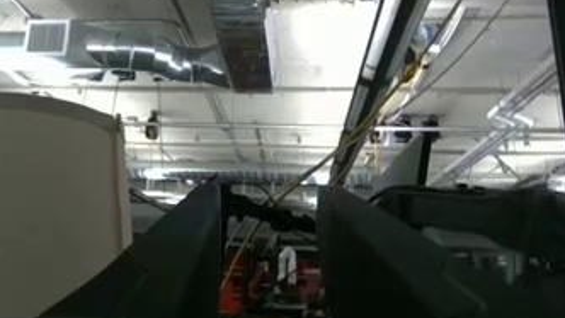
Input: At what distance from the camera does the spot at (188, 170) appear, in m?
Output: Depth: 5.969 m.
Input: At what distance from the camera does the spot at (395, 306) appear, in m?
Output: Depth: 0.073 m.
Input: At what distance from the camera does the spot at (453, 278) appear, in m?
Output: Depth: 0.072 m.
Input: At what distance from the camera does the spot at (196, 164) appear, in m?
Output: Depth: 6.021 m.
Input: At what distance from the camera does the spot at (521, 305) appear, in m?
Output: Depth: 0.067 m.
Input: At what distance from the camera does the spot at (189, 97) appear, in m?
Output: Depth: 5.239 m.
